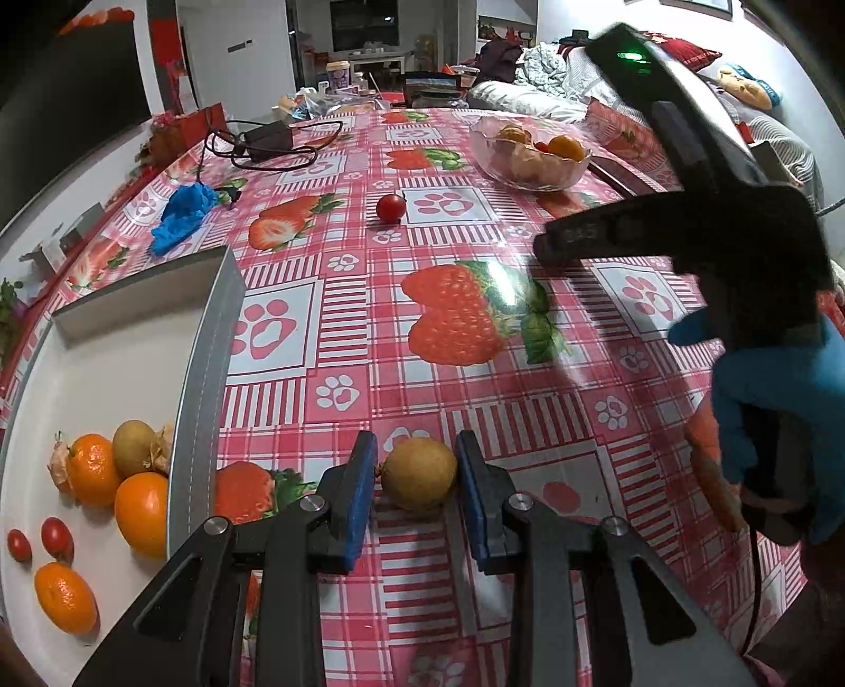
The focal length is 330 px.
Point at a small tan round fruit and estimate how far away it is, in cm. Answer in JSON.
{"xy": [418, 473], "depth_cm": 9.9}
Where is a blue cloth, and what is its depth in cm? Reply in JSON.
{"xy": [189, 206], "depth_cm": 24.7}
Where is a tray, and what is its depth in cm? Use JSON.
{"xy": [145, 346], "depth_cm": 15.8}
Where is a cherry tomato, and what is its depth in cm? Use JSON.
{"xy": [391, 206], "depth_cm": 21.3}
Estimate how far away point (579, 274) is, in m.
0.190
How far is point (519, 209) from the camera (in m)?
0.241
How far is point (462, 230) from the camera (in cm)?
21.8
